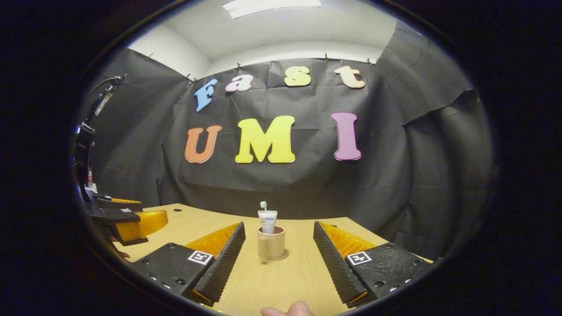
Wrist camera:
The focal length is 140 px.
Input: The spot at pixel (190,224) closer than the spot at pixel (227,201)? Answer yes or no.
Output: Yes
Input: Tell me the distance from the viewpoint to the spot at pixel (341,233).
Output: 10.9 centimetres
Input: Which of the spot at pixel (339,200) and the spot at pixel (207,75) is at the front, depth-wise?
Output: The spot at pixel (339,200)
